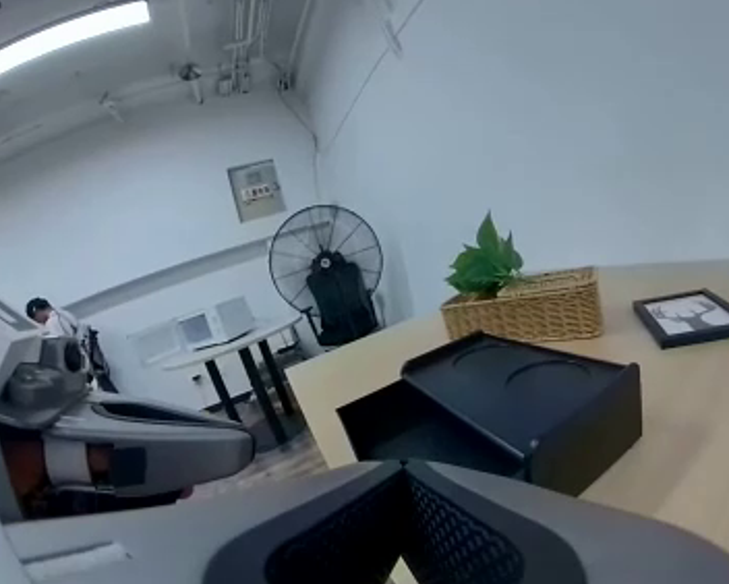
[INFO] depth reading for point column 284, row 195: 10.2 feet
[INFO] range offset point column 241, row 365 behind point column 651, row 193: 7.6 feet
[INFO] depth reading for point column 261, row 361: 8.3 feet
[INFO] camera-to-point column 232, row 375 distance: 9.5 feet
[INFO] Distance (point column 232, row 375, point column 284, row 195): 6.0 feet
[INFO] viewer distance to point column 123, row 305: 8.5 feet
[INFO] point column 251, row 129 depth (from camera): 9.8 feet
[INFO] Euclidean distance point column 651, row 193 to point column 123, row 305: 11.9 feet
